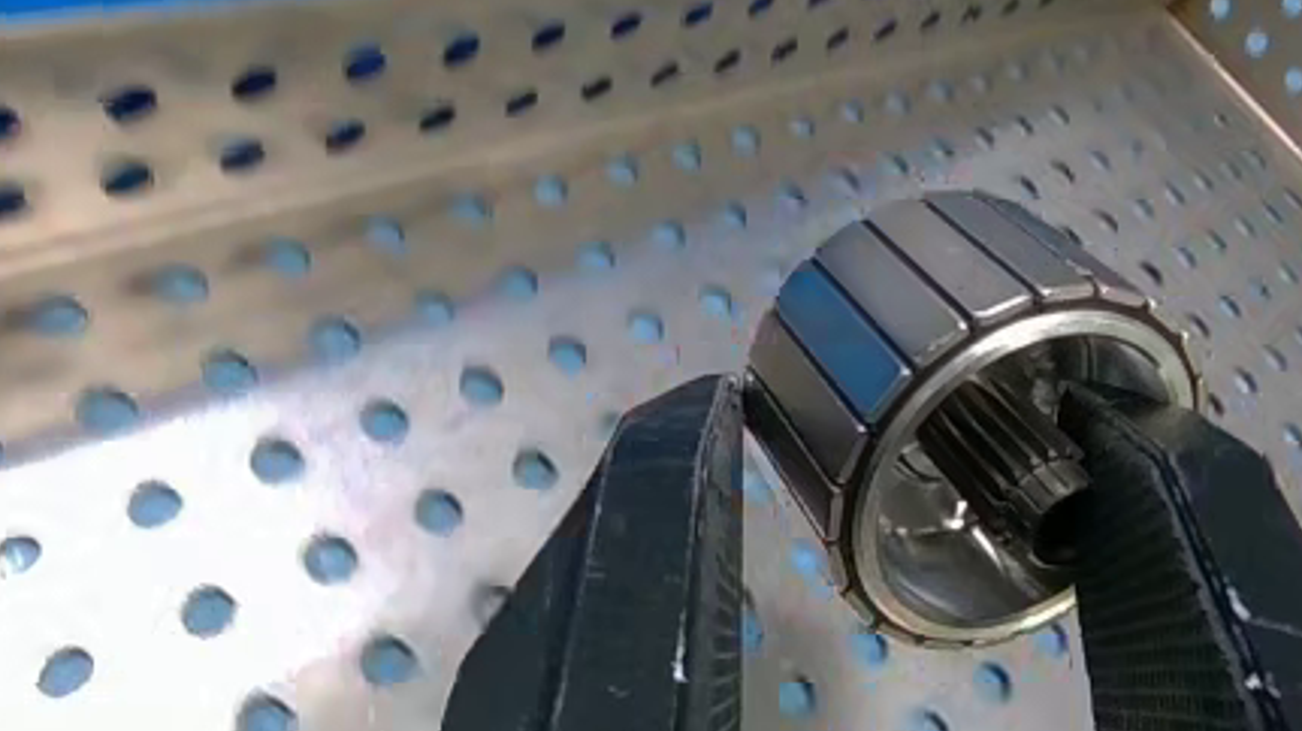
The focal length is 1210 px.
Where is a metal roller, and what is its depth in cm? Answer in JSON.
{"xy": [916, 354], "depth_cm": 9.0}
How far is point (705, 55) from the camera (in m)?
0.21
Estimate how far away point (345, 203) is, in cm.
17.8
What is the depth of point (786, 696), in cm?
16.1
